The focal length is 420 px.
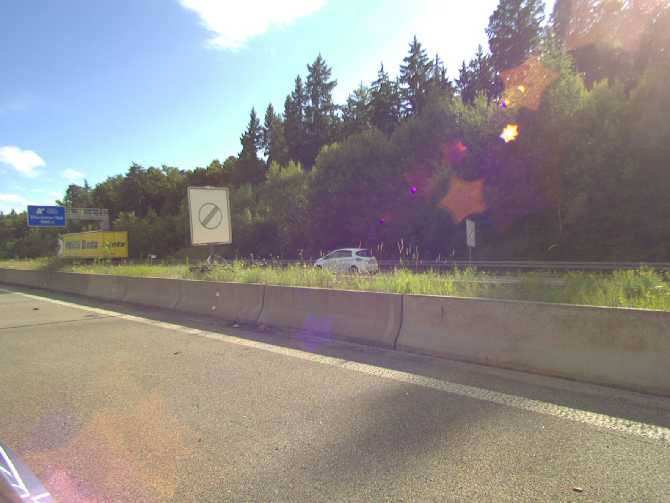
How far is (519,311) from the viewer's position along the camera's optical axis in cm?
539

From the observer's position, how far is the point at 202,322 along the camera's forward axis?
31.6ft

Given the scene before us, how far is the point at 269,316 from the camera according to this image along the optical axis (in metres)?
8.64

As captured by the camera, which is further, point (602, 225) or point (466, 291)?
point (602, 225)

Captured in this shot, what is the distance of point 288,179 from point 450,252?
18.6 m

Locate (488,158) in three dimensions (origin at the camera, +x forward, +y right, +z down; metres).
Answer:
(25.95, 9.53, -5.61)

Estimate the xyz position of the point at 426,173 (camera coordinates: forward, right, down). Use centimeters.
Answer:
(3149, 689, -570)

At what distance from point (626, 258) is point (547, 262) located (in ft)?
12.9

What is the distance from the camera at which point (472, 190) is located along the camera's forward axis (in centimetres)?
2758

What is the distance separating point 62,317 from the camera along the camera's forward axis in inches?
419

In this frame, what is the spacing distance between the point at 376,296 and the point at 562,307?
2.81 m

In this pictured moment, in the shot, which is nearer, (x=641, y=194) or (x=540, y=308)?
(x=540, y=308)

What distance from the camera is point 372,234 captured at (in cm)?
3225

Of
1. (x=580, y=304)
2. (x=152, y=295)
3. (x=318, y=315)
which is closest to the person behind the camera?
(x=580, y=304)

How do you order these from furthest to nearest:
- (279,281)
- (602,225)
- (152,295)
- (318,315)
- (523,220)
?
(523,220) → (602,225) → (152,295) → (279,281) → (318,315)

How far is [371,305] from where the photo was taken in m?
7.04

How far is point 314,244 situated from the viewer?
128 ft

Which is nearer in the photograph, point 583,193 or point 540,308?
point 540,308

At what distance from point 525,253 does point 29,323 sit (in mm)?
25633

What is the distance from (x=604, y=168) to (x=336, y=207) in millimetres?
18448

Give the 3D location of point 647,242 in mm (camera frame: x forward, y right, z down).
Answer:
(23379, 17534, -507)

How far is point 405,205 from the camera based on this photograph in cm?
3073

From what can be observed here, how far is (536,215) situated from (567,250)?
3301mm
